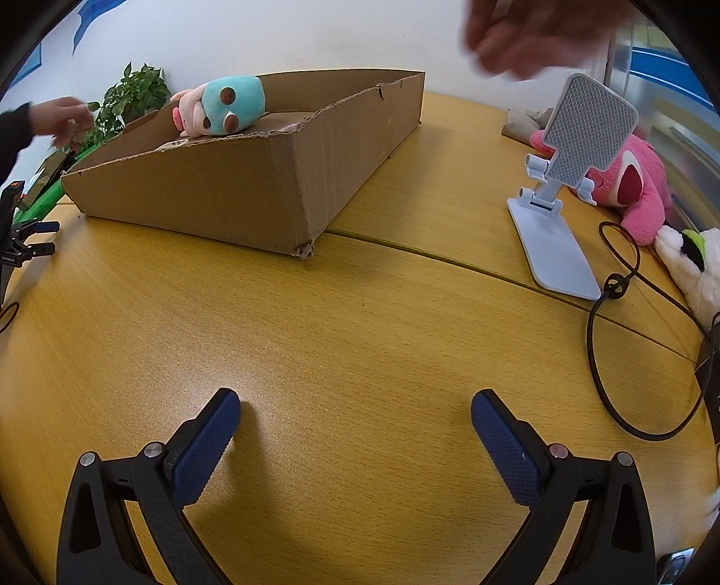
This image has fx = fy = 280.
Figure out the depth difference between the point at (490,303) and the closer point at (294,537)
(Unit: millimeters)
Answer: about 66 mm
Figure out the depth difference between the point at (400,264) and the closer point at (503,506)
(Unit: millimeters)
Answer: about 77 mm
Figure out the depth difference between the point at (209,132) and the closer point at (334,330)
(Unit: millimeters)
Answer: about 152 mm
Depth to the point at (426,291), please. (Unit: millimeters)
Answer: about 149 mm
